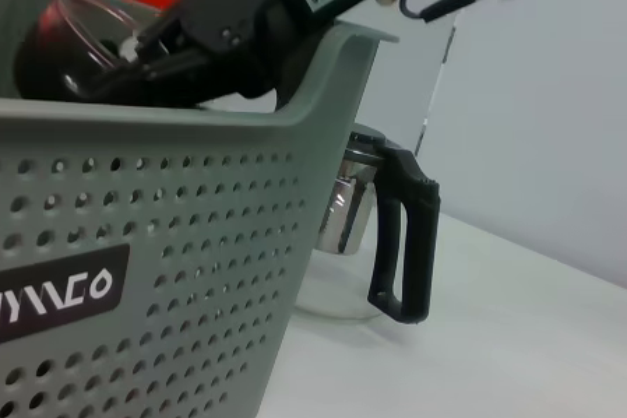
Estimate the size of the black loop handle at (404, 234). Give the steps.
Physical span ~ 10.9 cm
Endpoints: (400, 322), (409, 151)
Span in pixels = sqrt((409 - 400)**2 + (322 - 151)**2) = 171 px
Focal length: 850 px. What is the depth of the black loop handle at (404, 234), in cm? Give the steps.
Depth = focal length * physical span / span in pixels = 850 * 10.9 / 171 = 54.2 cm
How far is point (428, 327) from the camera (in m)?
0.598
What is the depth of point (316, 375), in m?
0.478
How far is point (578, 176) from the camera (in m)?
0.896
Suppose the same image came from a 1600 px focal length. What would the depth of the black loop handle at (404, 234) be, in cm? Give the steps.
Depth = focal length * physical span / span in pixels = 1600 * 10.9 / 171 = 102.0 cm
